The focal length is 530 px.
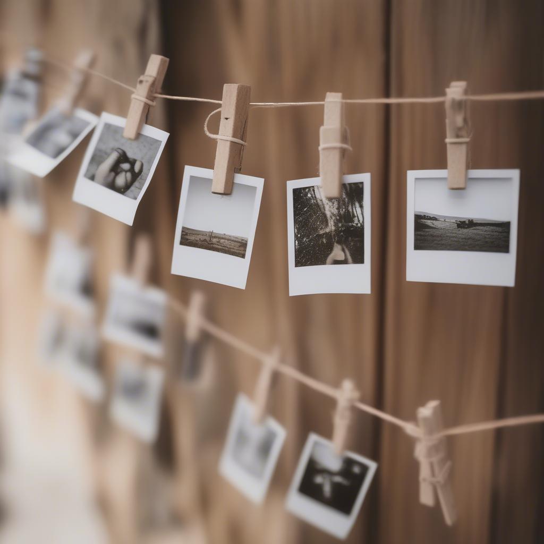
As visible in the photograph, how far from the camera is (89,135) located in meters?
0.87

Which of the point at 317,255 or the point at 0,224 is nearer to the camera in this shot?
the point at 317,255

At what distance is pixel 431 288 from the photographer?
28.8 inches

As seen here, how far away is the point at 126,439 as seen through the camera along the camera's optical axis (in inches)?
41.2

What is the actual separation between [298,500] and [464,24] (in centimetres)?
71

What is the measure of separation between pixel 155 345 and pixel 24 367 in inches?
12.6

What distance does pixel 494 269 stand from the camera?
559mm

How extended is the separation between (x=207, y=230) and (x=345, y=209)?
6.4 inches

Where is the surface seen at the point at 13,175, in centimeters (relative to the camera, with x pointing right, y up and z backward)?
(-50, 19, -101)

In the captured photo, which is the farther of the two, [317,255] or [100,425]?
[100,425]

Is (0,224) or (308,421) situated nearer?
(308,421)

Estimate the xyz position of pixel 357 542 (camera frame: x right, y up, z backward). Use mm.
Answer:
(139, -442, -862)

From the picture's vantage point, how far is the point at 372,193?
729 millimetres

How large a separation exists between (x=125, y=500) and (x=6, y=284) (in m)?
0.49

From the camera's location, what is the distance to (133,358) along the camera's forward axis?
3.34 ft

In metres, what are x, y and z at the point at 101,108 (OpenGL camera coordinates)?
(-0.29, 0.28, -0.89)

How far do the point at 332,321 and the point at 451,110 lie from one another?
0.39 m

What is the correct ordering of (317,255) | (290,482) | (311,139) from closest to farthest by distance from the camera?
(317,255) → (311,139) → (290,482)

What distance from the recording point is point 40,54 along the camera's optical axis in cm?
92

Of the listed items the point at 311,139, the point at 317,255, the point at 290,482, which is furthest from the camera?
the point at 290,482

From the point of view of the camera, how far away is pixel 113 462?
3.47 ft

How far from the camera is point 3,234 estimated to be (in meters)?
1.04

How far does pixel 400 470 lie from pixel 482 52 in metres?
0.60
